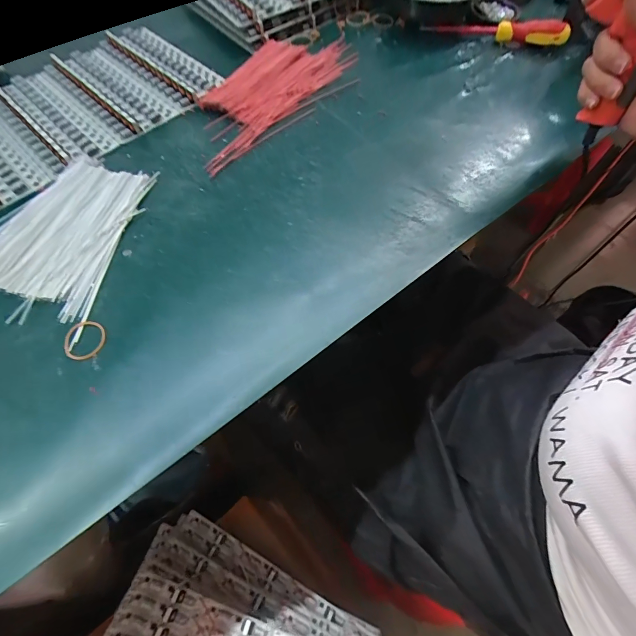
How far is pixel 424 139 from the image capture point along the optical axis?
373 millimetres

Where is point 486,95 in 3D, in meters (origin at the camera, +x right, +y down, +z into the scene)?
(0.190, -0.251, 0.393)

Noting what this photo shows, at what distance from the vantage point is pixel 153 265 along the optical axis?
0.298m

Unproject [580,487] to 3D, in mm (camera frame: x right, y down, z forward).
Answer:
(139, 90, 186)

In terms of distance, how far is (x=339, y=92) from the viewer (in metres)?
0.395

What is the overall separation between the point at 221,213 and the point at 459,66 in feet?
1.108

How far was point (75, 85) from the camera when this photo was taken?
435 mm

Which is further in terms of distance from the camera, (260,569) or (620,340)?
(260,569)

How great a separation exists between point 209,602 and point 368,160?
0.471m

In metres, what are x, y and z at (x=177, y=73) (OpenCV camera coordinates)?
(-0.167, -0.290, 0.415)

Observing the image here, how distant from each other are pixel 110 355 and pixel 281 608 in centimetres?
32.6

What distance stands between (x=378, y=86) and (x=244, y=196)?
217mm

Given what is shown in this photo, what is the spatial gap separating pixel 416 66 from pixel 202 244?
33.7cm

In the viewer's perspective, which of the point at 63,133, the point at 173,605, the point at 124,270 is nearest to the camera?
the point at 124,270

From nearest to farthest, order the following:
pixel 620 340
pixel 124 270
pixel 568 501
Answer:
pixel 568 501
pixel 620 340
pixel 124 270

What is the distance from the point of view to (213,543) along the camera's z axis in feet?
1.388

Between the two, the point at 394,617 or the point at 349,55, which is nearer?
the point at 349,55

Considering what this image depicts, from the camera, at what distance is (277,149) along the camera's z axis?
35.8 cm

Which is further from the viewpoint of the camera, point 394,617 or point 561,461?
point 394,617

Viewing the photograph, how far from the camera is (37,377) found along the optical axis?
25.2 centimetres

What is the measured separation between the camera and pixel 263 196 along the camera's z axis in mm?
334

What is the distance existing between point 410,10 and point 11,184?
49.2 centimetres

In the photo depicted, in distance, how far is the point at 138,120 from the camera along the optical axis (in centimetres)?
39.1
